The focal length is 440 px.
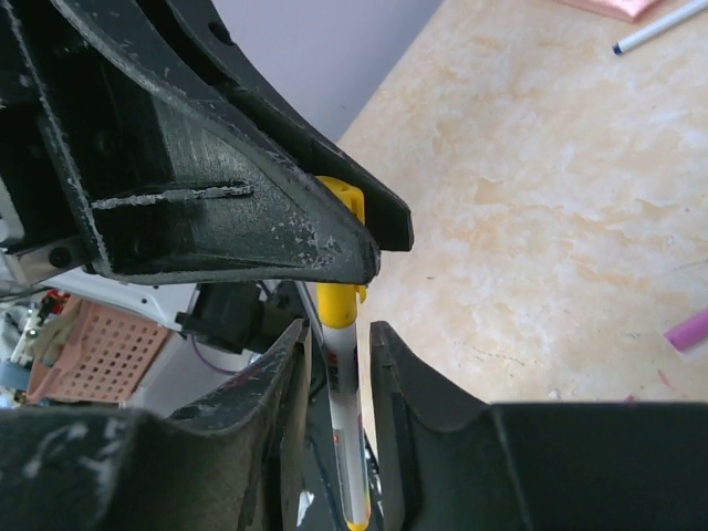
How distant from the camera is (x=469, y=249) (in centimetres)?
41.0

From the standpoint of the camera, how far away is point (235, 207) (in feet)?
0.36

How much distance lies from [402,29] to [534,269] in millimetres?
504

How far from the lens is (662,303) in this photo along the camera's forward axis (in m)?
0.28

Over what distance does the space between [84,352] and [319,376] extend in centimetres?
57.4

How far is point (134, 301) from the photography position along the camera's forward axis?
0.43m

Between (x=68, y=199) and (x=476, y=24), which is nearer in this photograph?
(x=68, y=199)

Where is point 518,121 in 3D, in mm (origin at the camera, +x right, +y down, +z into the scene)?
(162, -146, 425)

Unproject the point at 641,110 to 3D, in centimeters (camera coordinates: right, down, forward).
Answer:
(22.5, -12.5, 33.5)

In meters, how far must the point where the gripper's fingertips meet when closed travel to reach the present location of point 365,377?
0.31

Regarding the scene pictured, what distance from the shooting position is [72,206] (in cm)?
12.0

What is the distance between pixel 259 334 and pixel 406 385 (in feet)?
1.44

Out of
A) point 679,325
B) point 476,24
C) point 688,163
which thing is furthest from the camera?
point 476,24

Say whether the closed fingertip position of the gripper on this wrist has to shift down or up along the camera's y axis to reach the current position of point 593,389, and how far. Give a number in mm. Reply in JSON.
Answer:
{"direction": "down", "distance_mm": 60}

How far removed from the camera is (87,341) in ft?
2.65

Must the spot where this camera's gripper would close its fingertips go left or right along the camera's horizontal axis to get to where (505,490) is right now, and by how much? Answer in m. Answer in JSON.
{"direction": "right", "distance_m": 0.017}

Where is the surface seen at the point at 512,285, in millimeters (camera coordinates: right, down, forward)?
(133, 14, 361)

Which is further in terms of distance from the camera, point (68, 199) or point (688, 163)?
point (688, 163)

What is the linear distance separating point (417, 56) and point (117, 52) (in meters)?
0.59

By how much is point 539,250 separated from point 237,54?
0.991ft

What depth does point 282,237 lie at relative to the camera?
10.6cm

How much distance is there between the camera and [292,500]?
0.10 meters

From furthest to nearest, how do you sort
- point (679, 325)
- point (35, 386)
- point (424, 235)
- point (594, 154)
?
point (35, 386) > point (424, 235) > point (594, 154) > point (679, 325)

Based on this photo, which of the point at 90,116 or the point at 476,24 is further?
the point at 476,24

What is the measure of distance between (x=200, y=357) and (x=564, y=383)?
0.61 metres

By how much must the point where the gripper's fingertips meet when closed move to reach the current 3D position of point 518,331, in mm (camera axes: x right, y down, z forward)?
(134, 29, 193)

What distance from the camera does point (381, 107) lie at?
2.070 ft
